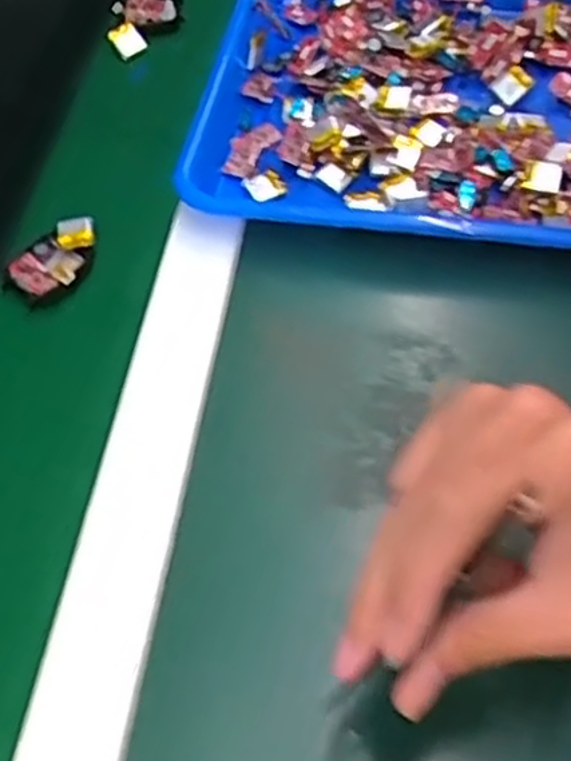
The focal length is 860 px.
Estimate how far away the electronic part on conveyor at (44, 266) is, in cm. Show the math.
Edges: (6, 287), (93, 218)
Physical size: about 6.3 cm
Size in pixels = sqrt((93 - 6)^2 + (287 - 218)^2) = 111 px
Depth = focal length * physical size / size in pixels = 860 * 6.3 / 111 = 48.8 cm
